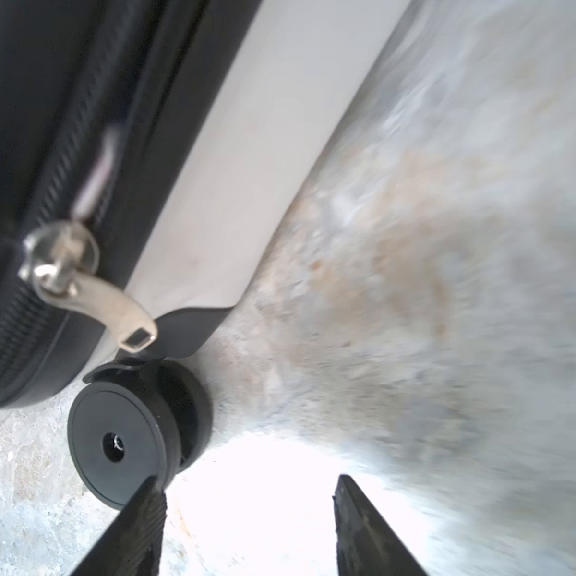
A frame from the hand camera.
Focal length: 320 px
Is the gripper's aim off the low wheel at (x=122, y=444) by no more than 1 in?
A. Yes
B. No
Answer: B
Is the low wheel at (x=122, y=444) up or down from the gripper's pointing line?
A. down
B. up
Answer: A
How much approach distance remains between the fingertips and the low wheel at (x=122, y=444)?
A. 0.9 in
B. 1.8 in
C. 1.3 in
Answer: B
